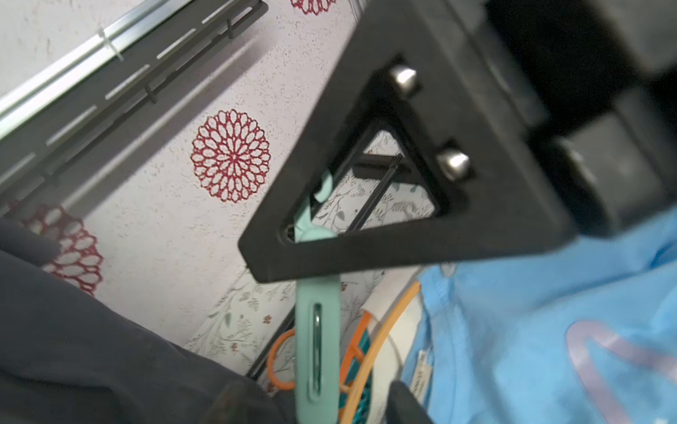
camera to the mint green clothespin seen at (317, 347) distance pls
83 millimetres

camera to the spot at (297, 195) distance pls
73 millimetres

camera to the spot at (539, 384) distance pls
204 millimetres

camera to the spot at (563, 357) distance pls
207 millimetres

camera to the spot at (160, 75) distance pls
401 millimetres

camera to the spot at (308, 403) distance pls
84 millimetres

